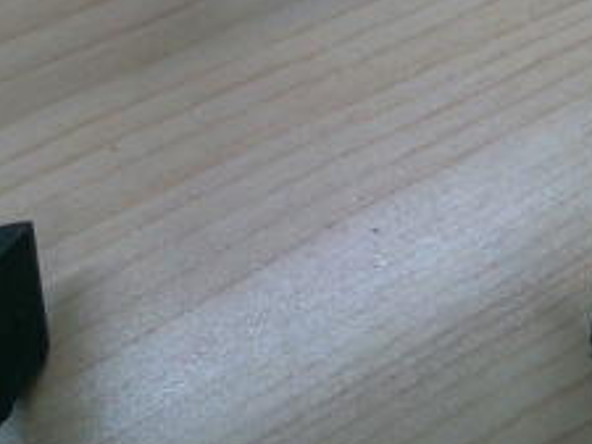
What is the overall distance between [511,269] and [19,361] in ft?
0.360

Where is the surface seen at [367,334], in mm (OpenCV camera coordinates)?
(16, 26, 132)

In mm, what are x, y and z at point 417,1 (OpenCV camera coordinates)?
(37, -68, 177)

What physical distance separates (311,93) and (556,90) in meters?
0.069

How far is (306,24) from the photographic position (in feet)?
0.560

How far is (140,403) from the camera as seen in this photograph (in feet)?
0.403

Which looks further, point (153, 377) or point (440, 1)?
point (440, 1)

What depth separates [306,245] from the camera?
141mm

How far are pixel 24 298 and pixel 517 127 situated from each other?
5.13 inches

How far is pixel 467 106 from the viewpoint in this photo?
16.1 centimetres

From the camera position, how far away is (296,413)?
0.124m

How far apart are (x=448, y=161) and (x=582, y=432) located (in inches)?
2.74

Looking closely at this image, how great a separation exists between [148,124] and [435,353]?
0.306 feet

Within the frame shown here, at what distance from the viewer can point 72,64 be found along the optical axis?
16.1 cm

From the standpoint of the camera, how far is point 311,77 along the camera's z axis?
16.2 cm

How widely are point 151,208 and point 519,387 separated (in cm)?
9.5

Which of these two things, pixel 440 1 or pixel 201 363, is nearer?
pixel 201 363

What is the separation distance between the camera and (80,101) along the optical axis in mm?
155

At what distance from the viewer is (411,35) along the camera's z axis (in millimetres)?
171

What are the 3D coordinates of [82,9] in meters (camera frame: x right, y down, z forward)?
(-0.065, -0.065, 0.169)
